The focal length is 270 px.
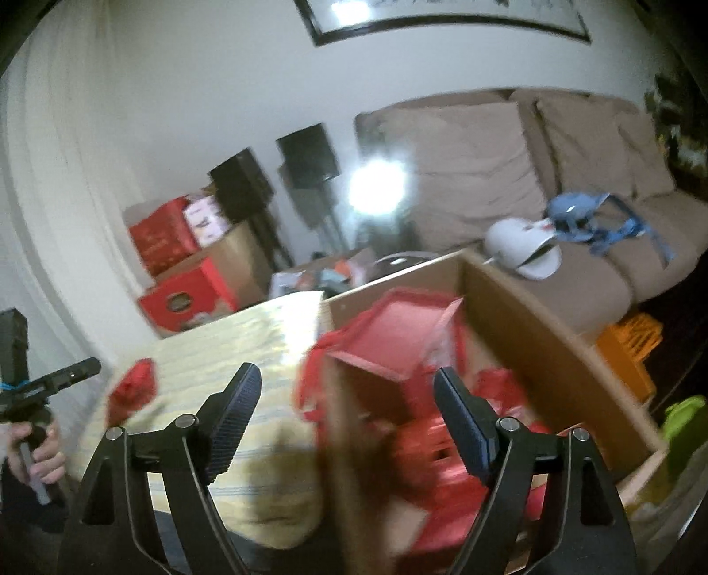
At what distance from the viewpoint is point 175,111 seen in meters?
0.850

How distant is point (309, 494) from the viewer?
0.202 m

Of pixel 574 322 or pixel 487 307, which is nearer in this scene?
pixel 487 307

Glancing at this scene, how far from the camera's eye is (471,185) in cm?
74.5

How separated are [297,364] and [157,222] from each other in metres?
0.772

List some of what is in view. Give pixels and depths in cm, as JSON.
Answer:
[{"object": "red packet", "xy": [133, 392], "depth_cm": 38.2}, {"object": "carton", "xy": [531, 336], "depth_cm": 24.9}, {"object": "tablecloth", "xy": [248, 341], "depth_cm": 43.1}, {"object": "red box", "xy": [394, 336], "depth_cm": 27.3}]

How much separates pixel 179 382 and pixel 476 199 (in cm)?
90.3

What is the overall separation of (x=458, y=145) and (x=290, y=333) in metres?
0.783

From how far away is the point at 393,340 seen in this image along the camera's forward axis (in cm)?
26.8

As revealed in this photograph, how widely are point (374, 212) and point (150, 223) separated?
75.0 centimetres

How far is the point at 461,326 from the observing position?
10.78 inches

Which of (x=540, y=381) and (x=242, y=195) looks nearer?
(x=540, y=381)

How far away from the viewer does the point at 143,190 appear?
0.897 m

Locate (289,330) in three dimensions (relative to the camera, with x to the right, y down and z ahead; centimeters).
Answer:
(-9.0, 5.6, 41.4)

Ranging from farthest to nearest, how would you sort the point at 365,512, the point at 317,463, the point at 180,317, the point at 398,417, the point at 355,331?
the point at 180,317 > the point at 355,331 > the point at 398,417 > the point at 317,463 > the point at 365,512

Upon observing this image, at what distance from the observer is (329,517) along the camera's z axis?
0.182 m

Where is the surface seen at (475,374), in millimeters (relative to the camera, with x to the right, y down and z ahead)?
(171, 107, 325)

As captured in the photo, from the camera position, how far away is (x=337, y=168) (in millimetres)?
950
